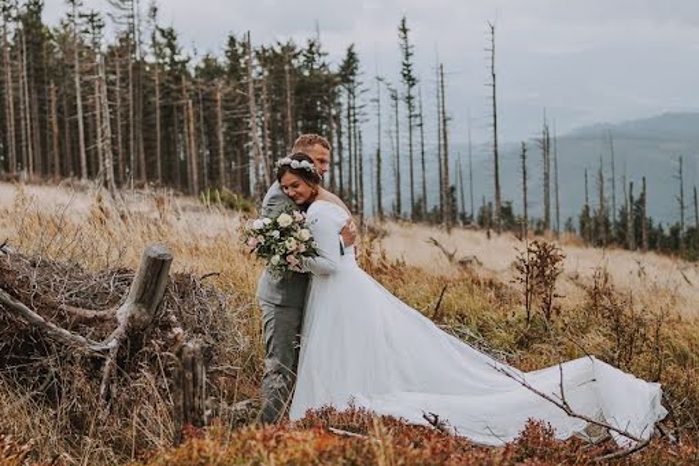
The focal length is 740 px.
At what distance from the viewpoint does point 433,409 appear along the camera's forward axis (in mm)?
5676

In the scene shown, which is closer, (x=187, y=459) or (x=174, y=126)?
(x=187, y=459)

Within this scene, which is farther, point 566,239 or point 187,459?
point 566,239

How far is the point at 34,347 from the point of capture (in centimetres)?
537

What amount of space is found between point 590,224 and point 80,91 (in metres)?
44.1

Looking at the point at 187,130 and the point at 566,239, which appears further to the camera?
the point at 187,130

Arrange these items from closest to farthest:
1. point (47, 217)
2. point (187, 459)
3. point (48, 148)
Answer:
point (187, 459)
point (47, 217)
point (48, 148)

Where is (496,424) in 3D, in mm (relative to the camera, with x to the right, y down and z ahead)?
(1067, 1388, 5579)

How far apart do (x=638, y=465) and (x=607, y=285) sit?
7.16m

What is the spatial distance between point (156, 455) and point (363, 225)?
18.4 meters

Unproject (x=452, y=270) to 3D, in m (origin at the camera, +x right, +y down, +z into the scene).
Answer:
(1.93, 0.69, 14.14)

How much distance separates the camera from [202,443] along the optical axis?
11.4 ft

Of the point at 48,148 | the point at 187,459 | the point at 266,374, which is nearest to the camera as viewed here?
the point at 187,459

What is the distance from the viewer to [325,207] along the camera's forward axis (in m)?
6.18

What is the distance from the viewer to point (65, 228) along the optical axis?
31.2 feet

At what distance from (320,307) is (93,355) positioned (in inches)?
71.2

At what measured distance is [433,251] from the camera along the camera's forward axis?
1952 centimetres

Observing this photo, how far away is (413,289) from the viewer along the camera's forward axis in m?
11.0

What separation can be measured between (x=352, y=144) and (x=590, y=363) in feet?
158

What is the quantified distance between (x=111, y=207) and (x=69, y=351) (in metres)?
6.79

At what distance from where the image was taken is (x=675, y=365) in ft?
28.4

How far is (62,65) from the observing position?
4858cm

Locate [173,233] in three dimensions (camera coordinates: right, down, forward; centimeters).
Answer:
(-273, 1, 1136)
